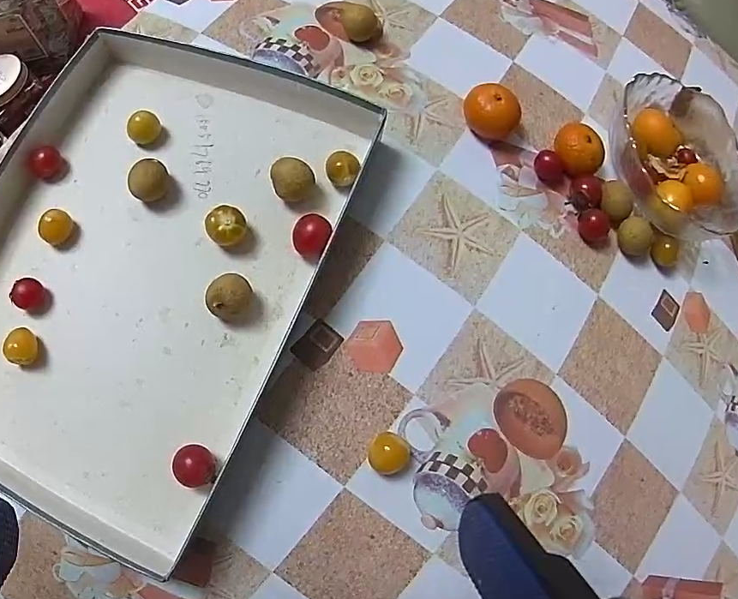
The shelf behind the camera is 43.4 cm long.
Estimate the camera's range to the red tomato at [192, 465]. No need to be exact.
10 inches.

From the camera's point of view, is the shallow cream tray at [96, 451] or the surface at [179, 216] farther away?
The surface at [179, 216].

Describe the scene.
A shallow white box lid holds scattered red and yellow cherry tomatoes and round brown fruits. To the right, oranges and more small fruits sit in and around a clear glass bowl. A dark blue gripper tip reaches in from the bottom, near a single yellow fruit.

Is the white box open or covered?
It is open at the top, with the fruits inside visible.

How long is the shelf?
The shelf is 43.4 cm long.

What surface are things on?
They are on a table covered with a checkered, patterned tablecloth.

i need the depth for the surface at [281, 541]
No need to be exact.
10 inches.

